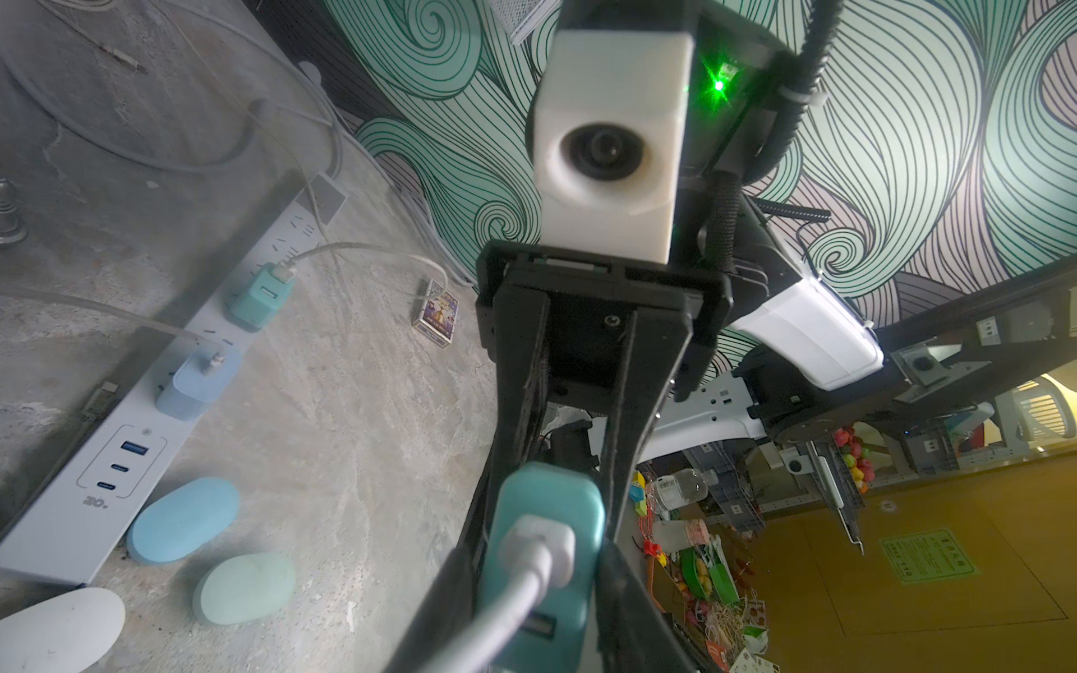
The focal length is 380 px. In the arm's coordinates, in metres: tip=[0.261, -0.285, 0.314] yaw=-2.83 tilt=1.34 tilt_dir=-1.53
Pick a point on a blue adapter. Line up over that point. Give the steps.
Blue adapter: pixel (198, 384)
Where the gripper would land: (532, 556)
Gap right in the image ~ -0.073 m
Gap up in the image ~ 0.124 m
Image right, in the arm's axes = (cos(yaw), sin(yaw)) = (cos(-2.83), sin(-2.83)) = (-0.952, -0.307)
Image up, in the arm's axes = (-sin(yaw), cos(yaw)) = (0.307, -0.952)
Move = gap right * image right + gap up * image up = -0.073 * (-0.952, -0.307) + 0.124 * (0.307, -0.952) = (0.108, -0.096) m
Target = tip + move = (0.261, -0.285) + (0.108, -0.096) = (0.369, -0.381) m
Distance to move = sqrt(0.108**2 + (-0.096)**2) = 0.144 m
Lined up to begin with (within 0.02 m)? 0.144 >= 0.02, so no
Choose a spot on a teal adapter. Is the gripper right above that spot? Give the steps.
Teal adapter: pixel (259, 300)
Where the gripper would land: (532, 556)
Gap right in the image ~ -0.072 m
Gap up in the image ~ 0.204 m
Image right, in the arm's axes = (cos(yaw), sin(yaw)) = (cos(-2.83), sin(-2.83)) = (-0.952, -0.307)
Image up, in the arm's axes = (-sin(yaw), cos(yaw)) = (0.307, -0.952)
Move = gap right * image right + gap up * image up = -0.072 * (-0.952, -0.307) + 0.204 * (0.307, -0.952) = (0.131, -0.172) m
Target = tip + move = (0.261, -0.285) + (0.131, -0.172) = (0.392, -0.457) m
Distance to move = sqrt(0.131**2 + (-0.172)**2) = 0.216 m
Lined up (within 0.02 m)? 0.216 >= 0.02, so no
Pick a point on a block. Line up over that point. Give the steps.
Block: pixel (507, 519)
Where the gripper would land: (532, 556)
Gap right in the image ~ -0.012 m
Gap up in the image ~ 0.005 m
Image right, in the arm's axes = (cos(yaw), sin(yaw)) = (cos(-2.83), sin(-2.83)) = (-0.952, -0.307)
Image up, in the arm's axes = (-sin(yaw), cos(yaw)) = (0.307, -0.952)
Move = gap right * image right + gap up * image up = -0.012 * (-0.952, -0.307) + 0.005 * (0.307, -0.952) = (0.013, -0.001) m
Target = tip + move = (0.261, -0.285) + (0.013, -0.001) = (0.274, -0.286) m
Distance to move = sqrt(0.013**2 + (-0.001)**2) = 0.013 m
Lined up to begin with (within 0.02 m)? 0.013 < 0.02, so yes
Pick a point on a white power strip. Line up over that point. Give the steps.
White power strip: pixel (117, 465)
Where the gripper would land: (532, 556)
Gap right in the image ~ -0.083 m
Gap up in the image ~ 0.080 m
Image right, in the arm's axes = (cos(yaw), sin(yaw)) = (cos(-2.83), sin(-2.83)) = (-0.952, -0.307)
Image up, in the arm's axes = (-sin(yaw), cos(yaw)) = (0.307, -0.952)
Move = gap right * image right + gap up * image up = -0.083 * (-0.952, -0.307) + 0.080 * (0.307, -0.952) = (0.104, -0.051) m
Target = tip + move = (0.261, -0.285) + (0.104, -0.051) = (0.365, -0.336) m
Distance to move = sqrt(0.104**2 + (-0.051)**2) = 0.116 m
Lined up to begin with (within 0.02 m)? 0.116 >= 0.02, so no
